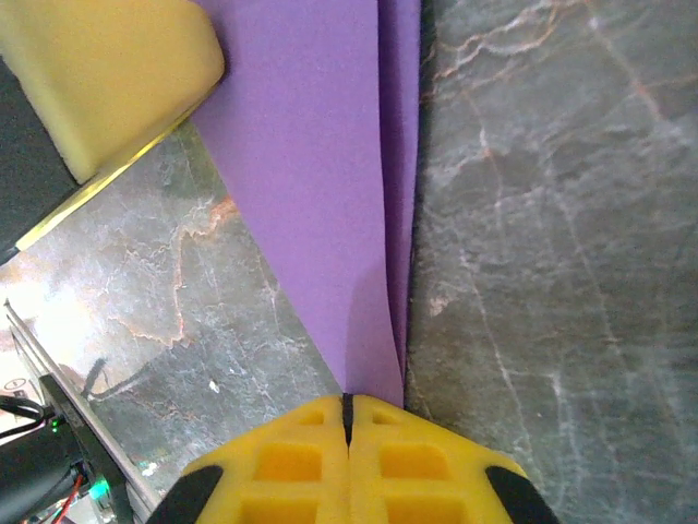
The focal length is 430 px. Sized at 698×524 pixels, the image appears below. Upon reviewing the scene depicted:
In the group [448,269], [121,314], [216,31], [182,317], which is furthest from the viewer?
[121,314]

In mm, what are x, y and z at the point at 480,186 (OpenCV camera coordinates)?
(18, -10, 61)

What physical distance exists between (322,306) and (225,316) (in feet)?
0.156

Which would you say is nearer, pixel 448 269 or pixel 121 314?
pixel 448 269

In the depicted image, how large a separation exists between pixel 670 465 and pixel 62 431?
1.396ft

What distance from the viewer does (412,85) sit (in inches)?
2.49

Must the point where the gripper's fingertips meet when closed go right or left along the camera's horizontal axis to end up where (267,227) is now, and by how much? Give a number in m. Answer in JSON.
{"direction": "left", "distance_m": 0.020}

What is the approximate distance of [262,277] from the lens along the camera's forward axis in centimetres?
10.8

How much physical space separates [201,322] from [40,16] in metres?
0.095

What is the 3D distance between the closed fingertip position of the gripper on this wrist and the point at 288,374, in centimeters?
2.5

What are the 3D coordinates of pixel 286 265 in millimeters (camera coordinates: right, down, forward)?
(-15, 2, 97)

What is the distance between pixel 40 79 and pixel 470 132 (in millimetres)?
67

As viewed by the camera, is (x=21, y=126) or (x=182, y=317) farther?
(x=182, y=317)

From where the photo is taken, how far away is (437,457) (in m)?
0.070

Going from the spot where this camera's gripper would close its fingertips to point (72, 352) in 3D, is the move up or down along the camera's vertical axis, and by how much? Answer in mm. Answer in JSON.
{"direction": "down", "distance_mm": 34}

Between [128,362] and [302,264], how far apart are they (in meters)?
0.169

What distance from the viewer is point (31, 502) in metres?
0.324

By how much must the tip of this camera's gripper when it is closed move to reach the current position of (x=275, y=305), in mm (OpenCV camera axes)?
(-20, -24, 13)

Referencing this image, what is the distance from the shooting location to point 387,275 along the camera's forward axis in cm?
7.6

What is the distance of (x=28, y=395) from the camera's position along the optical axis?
0.496m

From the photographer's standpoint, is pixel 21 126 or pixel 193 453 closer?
pixel 21 126

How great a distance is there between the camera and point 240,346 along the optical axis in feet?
0.410

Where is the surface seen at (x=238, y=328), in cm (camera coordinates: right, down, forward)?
(-3.3, 2.0, 12.3)

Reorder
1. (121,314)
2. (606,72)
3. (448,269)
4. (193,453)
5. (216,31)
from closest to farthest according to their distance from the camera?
(606,72)
(448,269)
(216,31)
(193,453)
(121,314)

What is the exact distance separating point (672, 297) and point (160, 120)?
8.6 cm

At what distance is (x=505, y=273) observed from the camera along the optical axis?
6.2cm

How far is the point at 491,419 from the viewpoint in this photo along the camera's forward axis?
0.070 m
